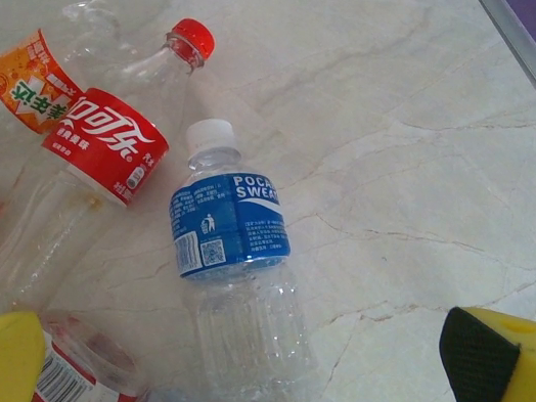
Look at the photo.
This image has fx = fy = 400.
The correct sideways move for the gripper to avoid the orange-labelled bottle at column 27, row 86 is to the right.
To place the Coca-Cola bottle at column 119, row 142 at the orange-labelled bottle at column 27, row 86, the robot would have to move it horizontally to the left in the image.
